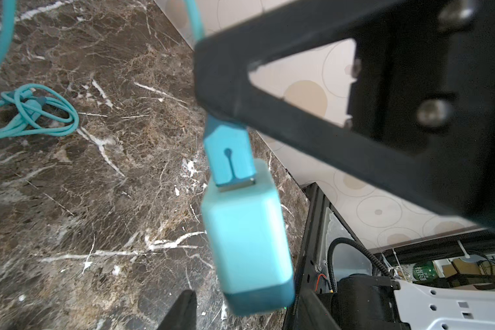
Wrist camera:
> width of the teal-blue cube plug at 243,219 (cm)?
Approx. 2.5cm.
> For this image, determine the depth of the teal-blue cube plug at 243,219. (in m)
Approx. 0.069m.
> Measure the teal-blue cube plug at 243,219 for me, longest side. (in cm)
Approx. 4.4cm.
